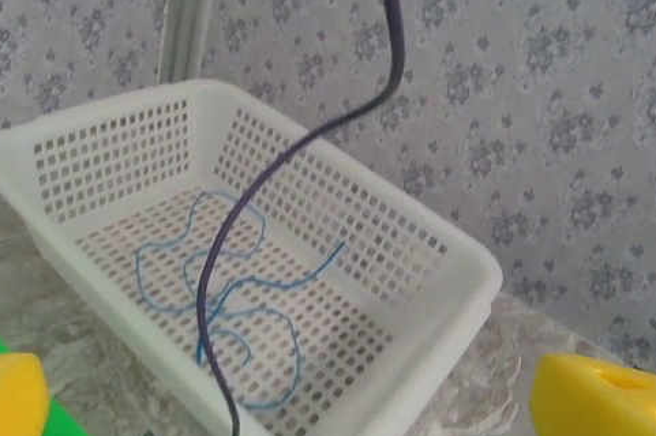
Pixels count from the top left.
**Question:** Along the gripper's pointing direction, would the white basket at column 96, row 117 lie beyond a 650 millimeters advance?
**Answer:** No.

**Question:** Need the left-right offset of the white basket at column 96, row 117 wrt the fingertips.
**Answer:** It comes to 163 millimeters to the left.

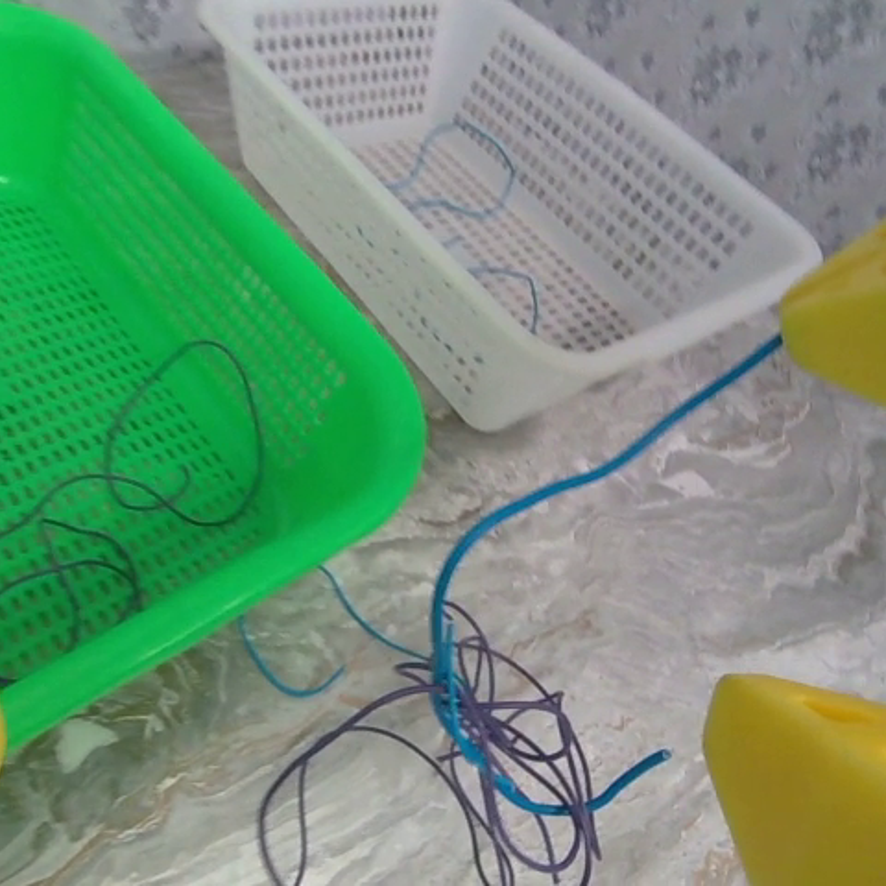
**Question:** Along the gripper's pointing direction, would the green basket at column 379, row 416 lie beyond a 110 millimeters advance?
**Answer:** Yes.

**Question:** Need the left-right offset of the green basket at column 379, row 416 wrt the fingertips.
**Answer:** It comes to 11 millimeters to the right.

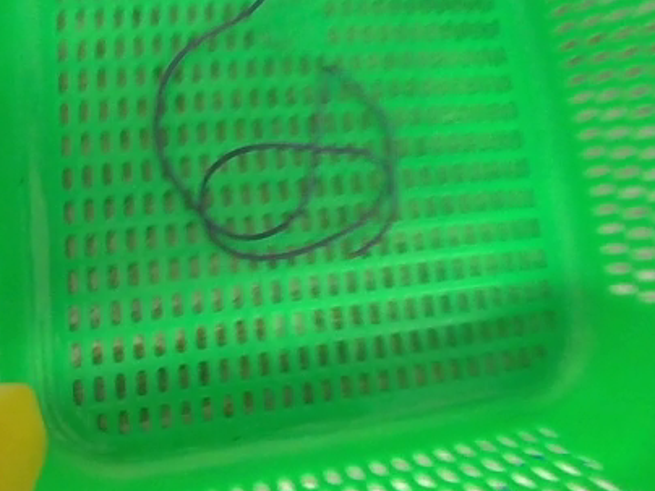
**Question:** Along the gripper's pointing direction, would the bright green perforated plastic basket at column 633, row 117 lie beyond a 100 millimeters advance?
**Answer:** Yes.

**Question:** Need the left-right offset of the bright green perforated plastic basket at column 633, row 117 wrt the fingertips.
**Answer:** It comes to 94 millimeters to the right.

